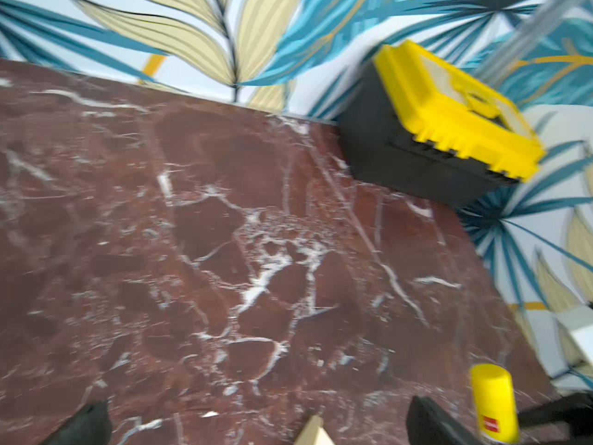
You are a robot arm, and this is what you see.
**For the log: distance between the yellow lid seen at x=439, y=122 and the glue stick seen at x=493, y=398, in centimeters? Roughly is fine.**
36 cm

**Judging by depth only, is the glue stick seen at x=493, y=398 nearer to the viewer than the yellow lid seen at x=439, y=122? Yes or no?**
yes

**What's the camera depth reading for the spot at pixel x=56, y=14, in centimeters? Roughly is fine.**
34 cm

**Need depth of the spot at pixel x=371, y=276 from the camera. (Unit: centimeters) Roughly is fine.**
49 cm

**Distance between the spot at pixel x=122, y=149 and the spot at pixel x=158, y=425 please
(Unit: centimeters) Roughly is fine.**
29 cm

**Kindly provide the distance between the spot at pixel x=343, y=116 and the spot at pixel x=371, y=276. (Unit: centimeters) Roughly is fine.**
31 cm

